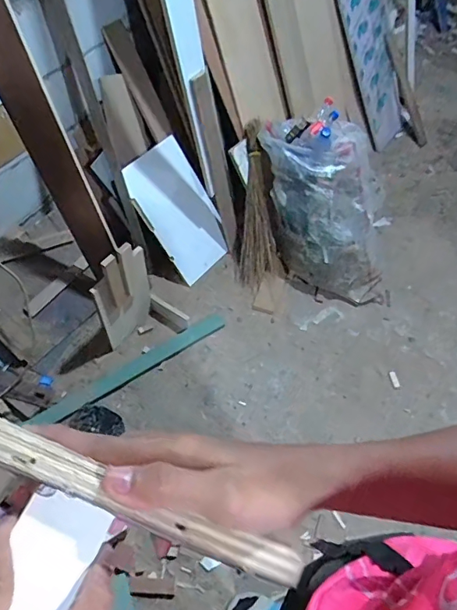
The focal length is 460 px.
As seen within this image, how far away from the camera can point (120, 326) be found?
1611 millimetres

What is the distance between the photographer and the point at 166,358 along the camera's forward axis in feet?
5.488

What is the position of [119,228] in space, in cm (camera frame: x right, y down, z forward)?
(-41.8, -29.2, 177.4)

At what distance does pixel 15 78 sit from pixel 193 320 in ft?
3.129

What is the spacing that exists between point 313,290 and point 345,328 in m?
0.198

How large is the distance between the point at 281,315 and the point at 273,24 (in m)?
1.166

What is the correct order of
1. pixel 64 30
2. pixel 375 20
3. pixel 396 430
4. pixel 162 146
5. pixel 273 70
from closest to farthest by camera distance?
pixel 64 30 → pixel 396 430 → pixel 162 146 → pixel 273 70 → pixel 375 20

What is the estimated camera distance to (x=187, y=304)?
5.969ft

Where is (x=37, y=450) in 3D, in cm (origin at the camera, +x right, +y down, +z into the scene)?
(-9.6, 7.3, 23.1)

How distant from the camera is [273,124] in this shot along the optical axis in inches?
71.19

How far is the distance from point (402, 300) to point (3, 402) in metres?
1.481

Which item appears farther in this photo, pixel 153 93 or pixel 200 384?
pixel 153 93

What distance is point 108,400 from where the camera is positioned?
5.218ft

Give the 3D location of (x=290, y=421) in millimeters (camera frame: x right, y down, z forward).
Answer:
(208, 391, 1548)

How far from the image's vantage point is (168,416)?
153.8 cm

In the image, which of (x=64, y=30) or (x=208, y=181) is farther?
(x=208, y=181)

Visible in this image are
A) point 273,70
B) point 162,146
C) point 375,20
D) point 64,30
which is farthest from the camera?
point 375,20

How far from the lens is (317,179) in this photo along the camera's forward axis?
1.592m

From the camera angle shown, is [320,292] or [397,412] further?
[320,292]

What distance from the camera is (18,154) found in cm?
152.2

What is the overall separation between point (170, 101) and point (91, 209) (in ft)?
2.043

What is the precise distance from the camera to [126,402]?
1.582m

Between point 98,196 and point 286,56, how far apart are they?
95.4 cm
